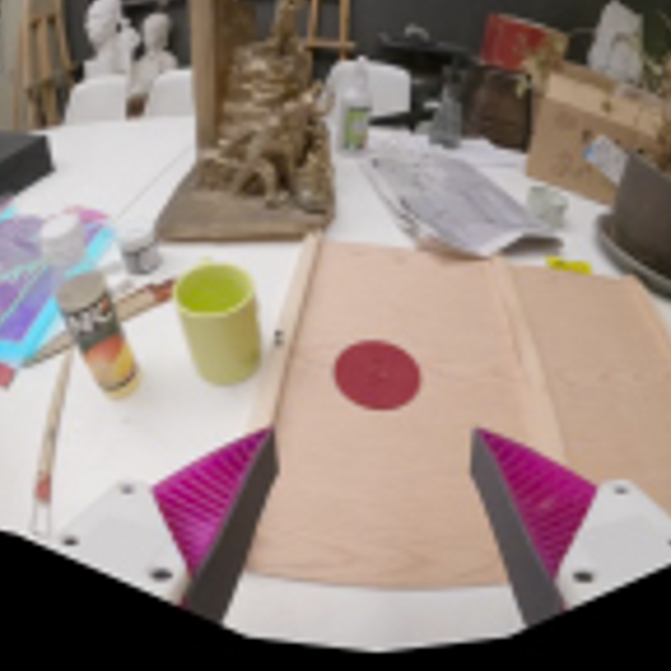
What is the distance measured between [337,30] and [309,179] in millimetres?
2005

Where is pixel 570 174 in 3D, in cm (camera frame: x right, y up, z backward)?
(56.9, 38.0, -81.4)

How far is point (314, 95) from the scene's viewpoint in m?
0.62

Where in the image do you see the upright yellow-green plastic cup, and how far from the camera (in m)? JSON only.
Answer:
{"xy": [221, 323], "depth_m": 0.341}

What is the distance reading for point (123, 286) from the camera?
0.49 meters

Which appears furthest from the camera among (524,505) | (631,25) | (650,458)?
(631,25)

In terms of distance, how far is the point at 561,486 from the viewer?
0.339ft

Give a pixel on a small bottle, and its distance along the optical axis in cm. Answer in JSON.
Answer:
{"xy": [100, 328], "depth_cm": 31.4}

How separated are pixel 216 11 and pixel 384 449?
64.9 cm

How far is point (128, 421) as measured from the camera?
357 millimetres

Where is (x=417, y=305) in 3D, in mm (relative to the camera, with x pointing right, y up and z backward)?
(101, 37, -502)

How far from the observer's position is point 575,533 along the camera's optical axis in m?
0.08

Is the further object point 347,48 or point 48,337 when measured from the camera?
point 347,48

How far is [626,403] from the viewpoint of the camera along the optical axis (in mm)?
390

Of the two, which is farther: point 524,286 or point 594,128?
point 594,128

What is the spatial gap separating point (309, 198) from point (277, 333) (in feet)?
0.83

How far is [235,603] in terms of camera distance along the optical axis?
0.25 meters

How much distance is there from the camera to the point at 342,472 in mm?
340

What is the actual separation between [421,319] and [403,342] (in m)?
0.05
